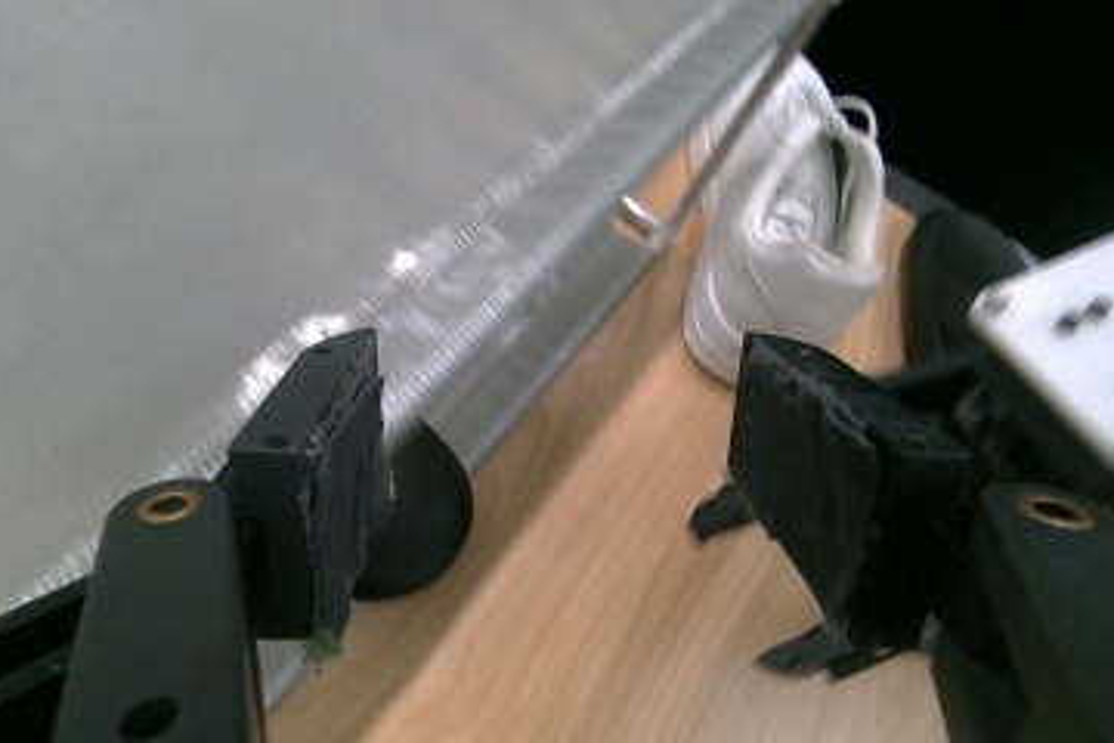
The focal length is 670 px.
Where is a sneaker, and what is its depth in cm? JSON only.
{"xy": [790, 270], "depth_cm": 33.2}
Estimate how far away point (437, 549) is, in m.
0.290
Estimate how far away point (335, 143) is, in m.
0.179
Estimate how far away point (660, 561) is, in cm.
34.4
